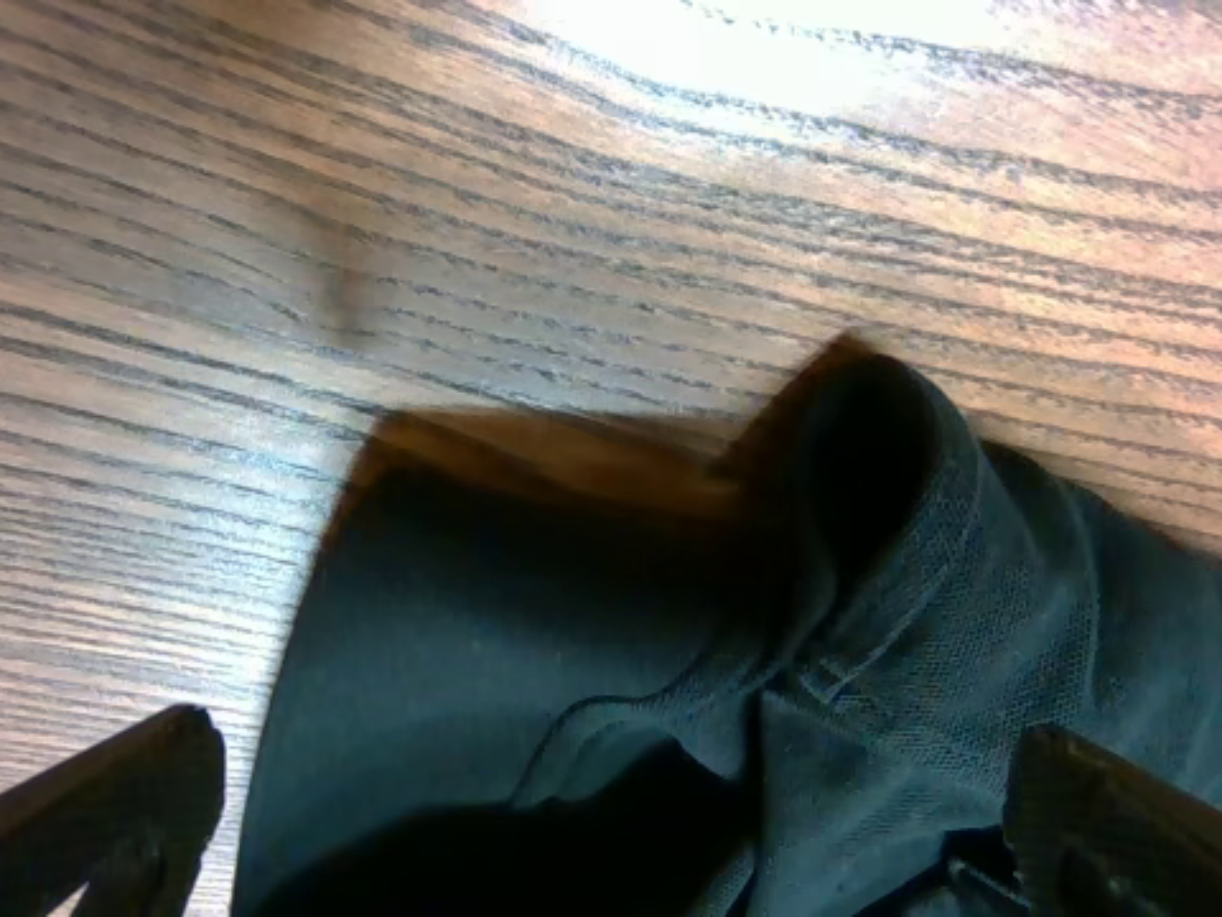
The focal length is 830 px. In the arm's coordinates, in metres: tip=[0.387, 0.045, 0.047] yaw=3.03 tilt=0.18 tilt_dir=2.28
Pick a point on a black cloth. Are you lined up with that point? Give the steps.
Black cloth: pixel (625, 714)
Going straight down, the gripper lands at: (572, 481)
Error right in the image: about 0.007 m
Error up in the image: about -0.038 m
Image right, in the arm's axes = (cos(yaw), sin(yaw)) = (cos(3.03), sin(3.03)) = (-0.994, 0.111)
Image up, in the arm's axes = (-sin(yaw), cos(yaw)) = (-0.111, -0.994)
Move = error right * image right + error up * image up = 0.007 * (-0.994, 0.111) + (-0.038) * (-0.111, -0.994) = (-0.003, 0.039) m
Goal = tip + move = (0.387, 0.045) + (-0.003, 0.039) = (0.384, 0.084) m
Length of the move = sqrt((-0.003)^2 + 0.039^2) = 0.039 m
Lined up (within 0.02 m)? 0.039 >= 0.02, so no
